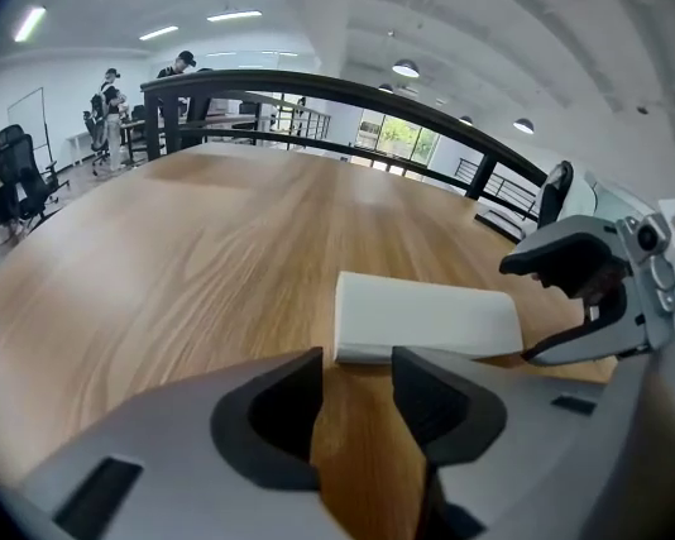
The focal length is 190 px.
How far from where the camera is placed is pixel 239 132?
593 mm

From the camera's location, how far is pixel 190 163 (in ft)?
1.12

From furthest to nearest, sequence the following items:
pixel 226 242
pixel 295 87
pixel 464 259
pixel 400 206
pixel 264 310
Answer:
pixel 295 87, pixel 400 206, pixel 464 259, pixel 226 242, pixel 264 310

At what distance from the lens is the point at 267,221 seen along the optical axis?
0.738 feet

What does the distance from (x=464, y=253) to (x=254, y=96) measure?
209.2cm

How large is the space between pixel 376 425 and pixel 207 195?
1.092ft

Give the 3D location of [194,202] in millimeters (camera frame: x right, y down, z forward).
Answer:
(-203, -89, 228)

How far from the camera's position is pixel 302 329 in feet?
0.45

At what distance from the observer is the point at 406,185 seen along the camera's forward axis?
489 millimetres

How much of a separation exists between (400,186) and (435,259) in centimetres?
31.3

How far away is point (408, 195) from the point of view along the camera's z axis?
416 mm

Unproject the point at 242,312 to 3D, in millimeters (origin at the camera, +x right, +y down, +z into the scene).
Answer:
(-71, 32, 136)

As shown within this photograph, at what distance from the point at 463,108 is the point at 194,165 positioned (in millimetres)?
7309

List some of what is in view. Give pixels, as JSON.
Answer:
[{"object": "case", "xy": [425, 321]}]

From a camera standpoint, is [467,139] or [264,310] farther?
[467,139]

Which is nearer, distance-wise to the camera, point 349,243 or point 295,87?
point 349,243

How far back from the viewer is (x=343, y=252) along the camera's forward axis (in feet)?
0.68

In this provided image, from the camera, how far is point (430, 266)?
8.65 inches
